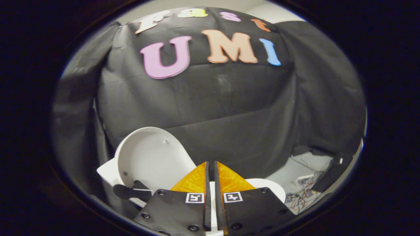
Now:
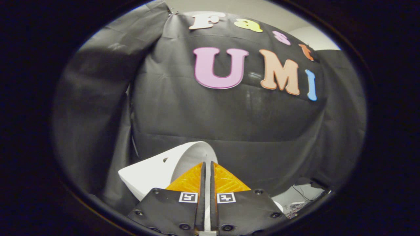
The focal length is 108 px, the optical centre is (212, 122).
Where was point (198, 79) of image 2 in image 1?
[149, 74]
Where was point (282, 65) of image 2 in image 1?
[229, 39]
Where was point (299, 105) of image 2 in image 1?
[261, 72]
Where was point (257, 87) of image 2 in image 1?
[206, 64]
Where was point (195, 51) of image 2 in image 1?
[141, 51]
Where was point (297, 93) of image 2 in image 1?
[254, 60]
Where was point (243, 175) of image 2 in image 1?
[227, 155]
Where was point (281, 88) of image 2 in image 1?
[234, 59]
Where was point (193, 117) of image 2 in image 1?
[154, 110]
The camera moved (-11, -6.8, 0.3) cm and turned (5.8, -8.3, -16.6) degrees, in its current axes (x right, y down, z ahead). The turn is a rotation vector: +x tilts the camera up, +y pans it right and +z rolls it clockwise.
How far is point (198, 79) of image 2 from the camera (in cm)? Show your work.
Match in image 1: (149, 74)
Lens distortion: too large to triangulate
Depth ≈ 52.6 cm
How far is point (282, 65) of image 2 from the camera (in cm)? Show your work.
Match in image 1: (229, 39)
Lens distortion: too large to triangulate
Depth ≈ 49.0 cm
